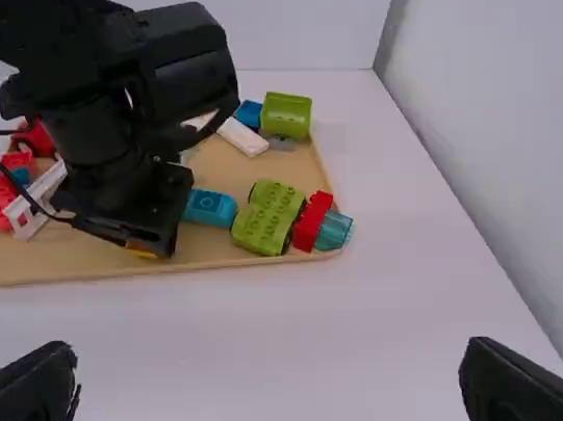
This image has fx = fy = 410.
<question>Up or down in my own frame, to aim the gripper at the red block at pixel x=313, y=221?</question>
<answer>down</answer>
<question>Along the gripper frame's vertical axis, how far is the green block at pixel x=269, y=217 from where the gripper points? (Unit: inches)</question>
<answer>4.8 in down</answer>
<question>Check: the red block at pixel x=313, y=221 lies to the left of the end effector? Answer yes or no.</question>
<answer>no</answer>
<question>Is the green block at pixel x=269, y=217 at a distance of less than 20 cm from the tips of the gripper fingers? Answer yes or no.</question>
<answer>no</answer>
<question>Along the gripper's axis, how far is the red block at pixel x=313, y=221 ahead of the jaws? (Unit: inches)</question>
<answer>~12.1 in</answer>
